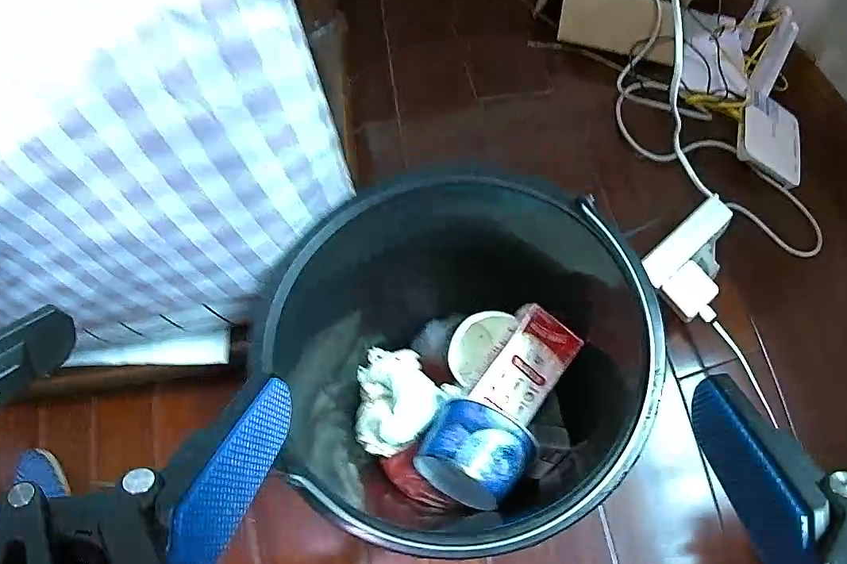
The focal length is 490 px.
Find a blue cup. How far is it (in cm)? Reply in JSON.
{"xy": [476, 450], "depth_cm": 30.4}
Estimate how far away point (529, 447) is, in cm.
32.9
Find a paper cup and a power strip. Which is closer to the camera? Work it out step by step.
Paper cup: at (476, 335), depth ~ 38.2 cm
Power strip: at (687, 248), depth ~ 49.5 cm
Depths: 38.2 < 49.5
Closer: paper cup
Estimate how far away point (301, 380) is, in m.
0.306
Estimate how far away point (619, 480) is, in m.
0.222
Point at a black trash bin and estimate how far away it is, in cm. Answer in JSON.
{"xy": [325, 272], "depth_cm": 31.8}
